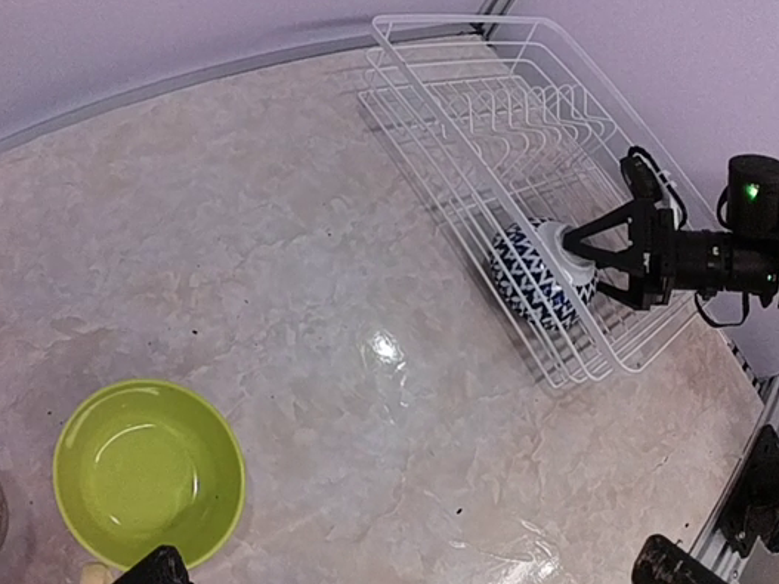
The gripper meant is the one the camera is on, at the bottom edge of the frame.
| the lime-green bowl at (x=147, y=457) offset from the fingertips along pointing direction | 16.4 centimeters |
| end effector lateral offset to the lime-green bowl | 16.2 centimeters left |
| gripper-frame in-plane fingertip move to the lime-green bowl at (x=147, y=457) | 16.2 centimeters left, 12.2 centimeters down |
